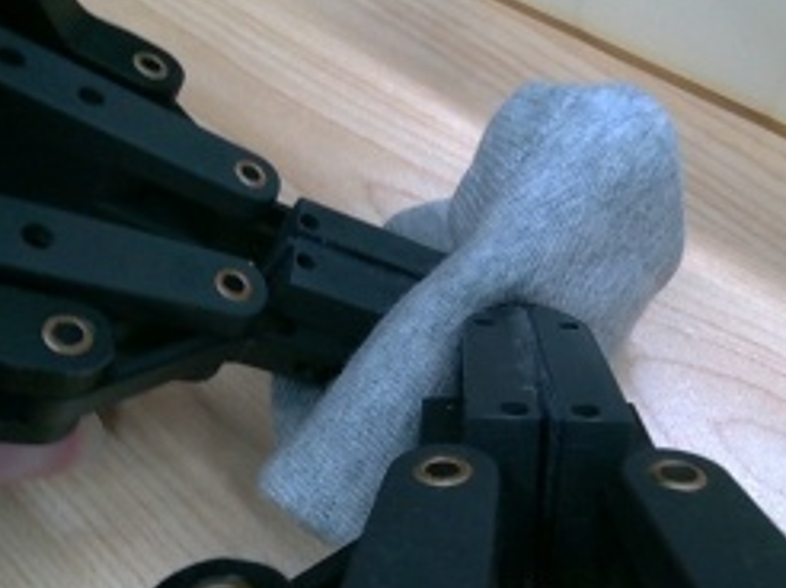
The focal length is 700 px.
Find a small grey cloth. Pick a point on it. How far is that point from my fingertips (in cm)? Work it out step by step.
Where the fingertips would meet: pixel (517, 378), depth ≈ 11.2 cm
Small grey cloth: pixel (560, 222), depth ≈ 9.1 cm
Forward = object depth - fingertip depth = 9.1 - 11.2 = -2.1 cm
Right of the fingertips ≈ 0.4 cm
Down from the fingertips ≈ -2.2 cm
Total distance = √(forward² + right² + down²) = √((-2.1)² + 0.4² + (-2.2)²) = 3.1 cm
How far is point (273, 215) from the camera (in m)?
0.102
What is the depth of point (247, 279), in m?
0.086
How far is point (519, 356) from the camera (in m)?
0.084
